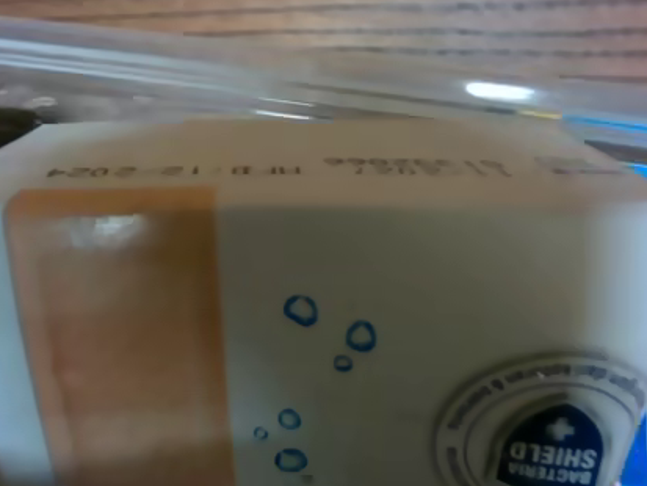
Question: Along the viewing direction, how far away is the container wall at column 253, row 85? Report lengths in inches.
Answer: 7.5 in

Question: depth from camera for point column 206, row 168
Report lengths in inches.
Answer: 2.2 in

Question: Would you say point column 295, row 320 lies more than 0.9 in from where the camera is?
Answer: yes

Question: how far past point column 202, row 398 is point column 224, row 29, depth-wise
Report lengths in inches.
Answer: 5.3 in

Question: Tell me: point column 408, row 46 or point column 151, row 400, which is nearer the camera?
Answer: point column 151, row 400

